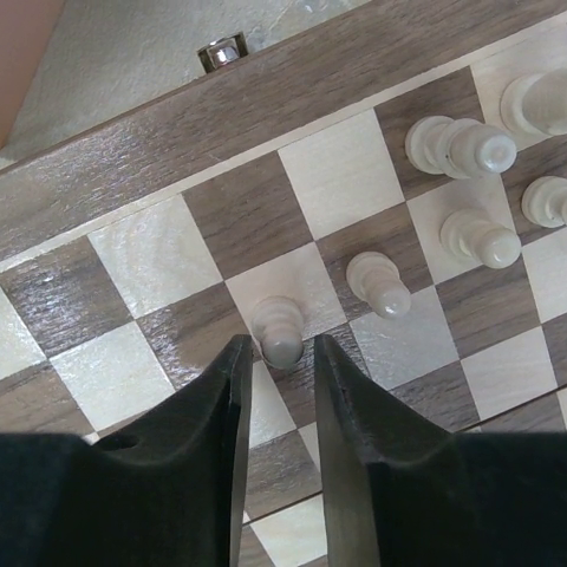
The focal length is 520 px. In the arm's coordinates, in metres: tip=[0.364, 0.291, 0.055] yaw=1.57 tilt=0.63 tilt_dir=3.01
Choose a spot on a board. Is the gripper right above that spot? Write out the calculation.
Board: pixel (33, 333)
Going straight down, the gripper lands at: (281, 338)
Gap right in the image ≈ -0.076 m
Gap up in the image ≈ 0.000 m
Image right, in the arm's axes = (cos(yaw), sin(yaw)) = (cos(1.57), sin(1.57)) = (0.001, 1.000)
Image up, in the arm's axes = (-sin(yaw), cos(yaw)) = (-1.000, 0.001)
Move = gap right × image right + gap up × image up = -0.076 × (0.001, 1.000) + 0.000 × (-1.000, 0.001) = (0.000, -0.076) m
Target = tip + move = (0.364, 0.291) + (0.000, -0.076) = (0.364, 0.215) m
Length of the move = √(0.000² + (-0.076)²) = 0.076 m
Lined up (within 0.02 m)? 0.076 ≥ 0.02, so no
